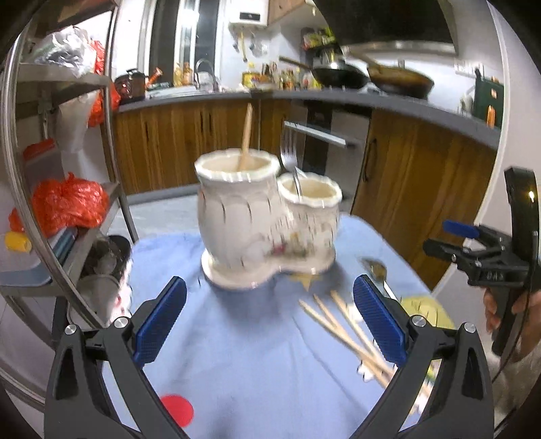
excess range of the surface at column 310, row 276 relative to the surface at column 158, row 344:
21.0 cm
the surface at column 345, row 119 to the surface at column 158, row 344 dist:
78.6 cm
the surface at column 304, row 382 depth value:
15.4 cm
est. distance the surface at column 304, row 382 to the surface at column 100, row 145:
168.0 cm
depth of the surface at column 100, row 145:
105.2 cm
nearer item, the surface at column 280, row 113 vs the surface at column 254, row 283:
The surface at column 254, row 283
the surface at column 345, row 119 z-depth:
64.8 cm
